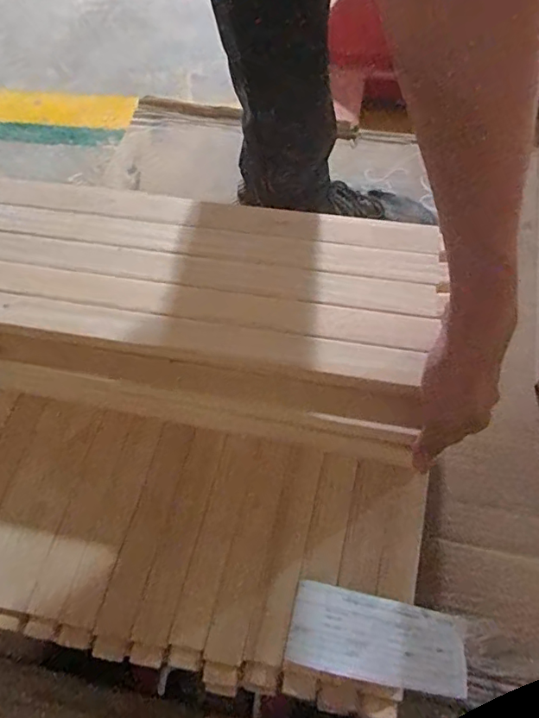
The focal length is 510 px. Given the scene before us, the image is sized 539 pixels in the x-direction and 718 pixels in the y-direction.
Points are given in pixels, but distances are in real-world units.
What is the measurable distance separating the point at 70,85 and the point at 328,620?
1177 mm

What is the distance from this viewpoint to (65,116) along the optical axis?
1.07 m

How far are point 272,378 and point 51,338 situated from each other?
7.27 inches

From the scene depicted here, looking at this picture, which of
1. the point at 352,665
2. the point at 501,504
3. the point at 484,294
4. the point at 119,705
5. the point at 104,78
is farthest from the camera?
the point at 104,78

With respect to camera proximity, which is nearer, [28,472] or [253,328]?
[253,328]

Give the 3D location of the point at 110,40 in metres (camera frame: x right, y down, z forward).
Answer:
(-0.366, -0.732, 1.179)

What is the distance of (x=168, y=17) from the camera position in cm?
118.5

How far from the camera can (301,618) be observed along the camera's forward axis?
39.3 cm

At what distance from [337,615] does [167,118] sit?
2.465ft

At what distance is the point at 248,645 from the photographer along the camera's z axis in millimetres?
393

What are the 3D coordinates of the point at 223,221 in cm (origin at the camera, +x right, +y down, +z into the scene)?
(-4.0, -12.0, 44.6)

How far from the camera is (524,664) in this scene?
0.46 metres

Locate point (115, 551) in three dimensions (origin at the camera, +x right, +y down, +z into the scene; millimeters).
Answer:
(-130, 163, 433)

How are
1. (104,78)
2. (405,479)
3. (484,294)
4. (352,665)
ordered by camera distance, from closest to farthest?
(484,294) < (352,665) < (405,479) < (104,78)

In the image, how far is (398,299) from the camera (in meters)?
0.40

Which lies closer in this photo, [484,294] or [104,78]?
[484,294]

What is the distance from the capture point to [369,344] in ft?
1.27

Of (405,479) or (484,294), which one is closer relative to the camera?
(484,294)

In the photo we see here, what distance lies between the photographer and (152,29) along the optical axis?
1169 mm

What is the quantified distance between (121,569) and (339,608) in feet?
0.59

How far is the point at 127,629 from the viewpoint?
40.5 centimetres

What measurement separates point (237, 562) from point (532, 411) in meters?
0.36

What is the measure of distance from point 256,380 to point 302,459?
0.10m
